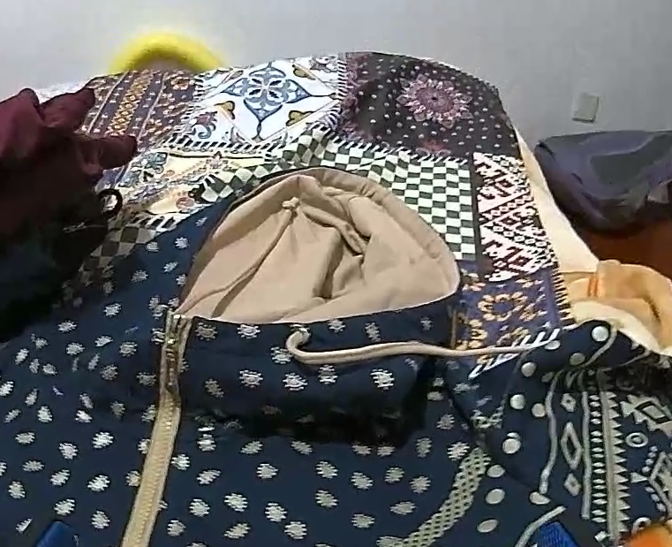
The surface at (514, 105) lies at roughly 1561 millimeters from the camera.
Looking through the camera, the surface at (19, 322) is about 383 millimeters away.
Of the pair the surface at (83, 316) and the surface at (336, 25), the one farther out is the surface at (336, 25).
